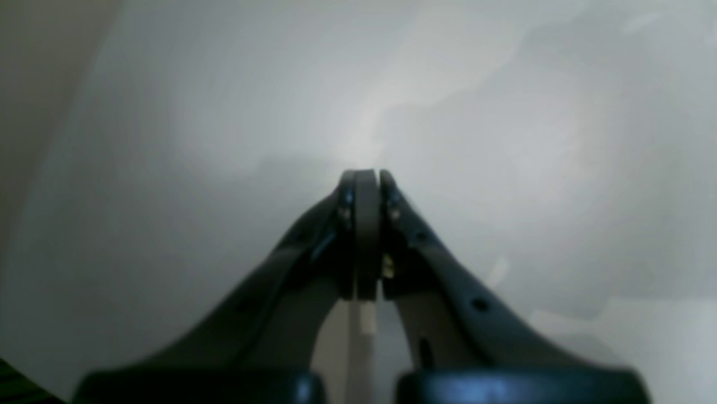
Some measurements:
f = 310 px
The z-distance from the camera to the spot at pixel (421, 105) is 11.1 centimetres.
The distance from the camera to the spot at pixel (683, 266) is 8.5 centimetres.
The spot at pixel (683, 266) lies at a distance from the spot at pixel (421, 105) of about 9.2 centimetres.
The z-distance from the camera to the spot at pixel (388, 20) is 11.8 centimetres.
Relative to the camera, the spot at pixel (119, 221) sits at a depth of 15.4 centimetres.
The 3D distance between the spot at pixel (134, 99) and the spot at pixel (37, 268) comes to 11.3 centimetres.
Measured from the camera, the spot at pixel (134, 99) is 15.7 centimetres away.
